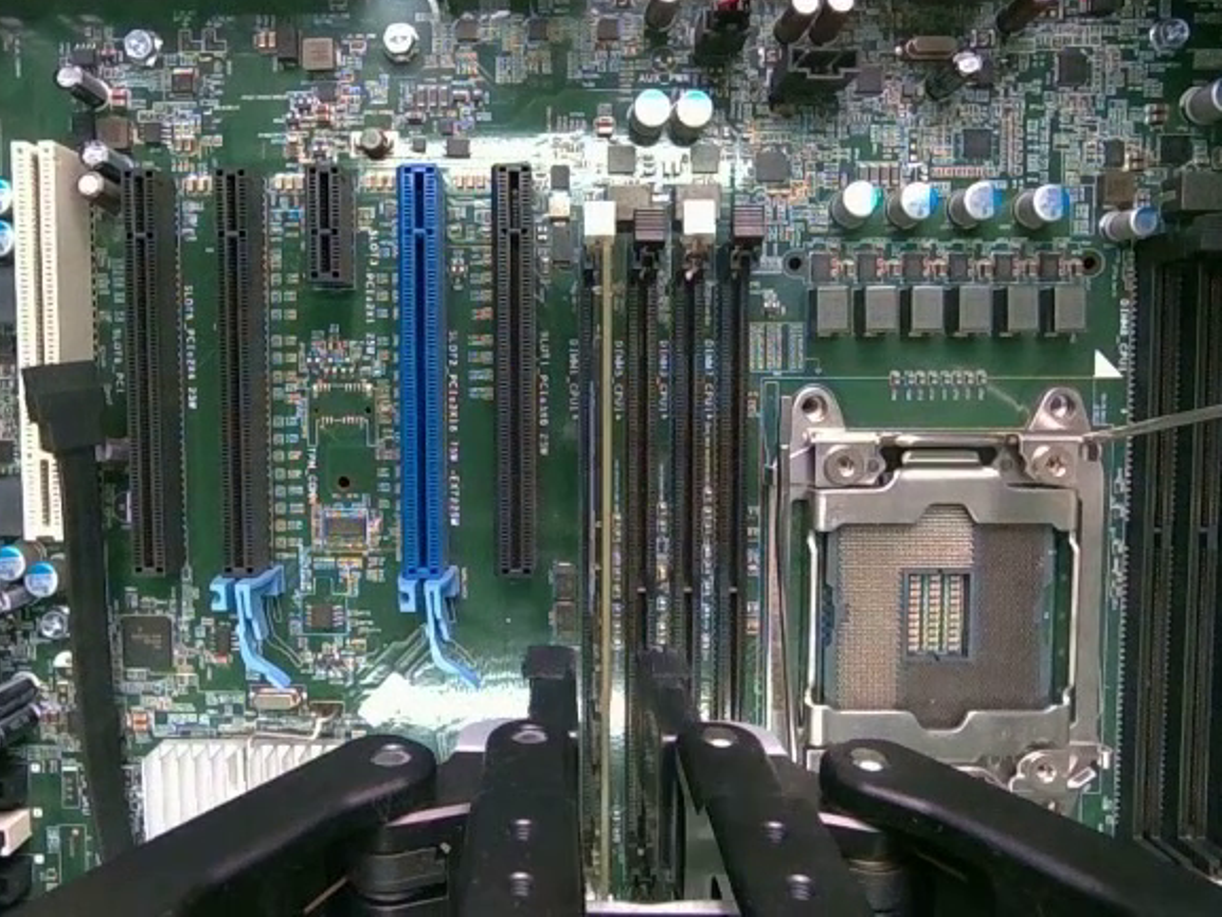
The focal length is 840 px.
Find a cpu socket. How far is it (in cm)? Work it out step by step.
Pixel: (951, 583)
Edges: (791, 597), (1102, 597)
Span in pixels = 1102 − 791 = 311 px
Actual span ≈ 7.1 cm
Depth = focal length × actual span / span in pixels = 840 × 7.1 / 311 = 19.2 cm
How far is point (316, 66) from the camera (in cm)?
18.7
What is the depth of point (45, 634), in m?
0.193
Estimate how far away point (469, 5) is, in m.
0.187
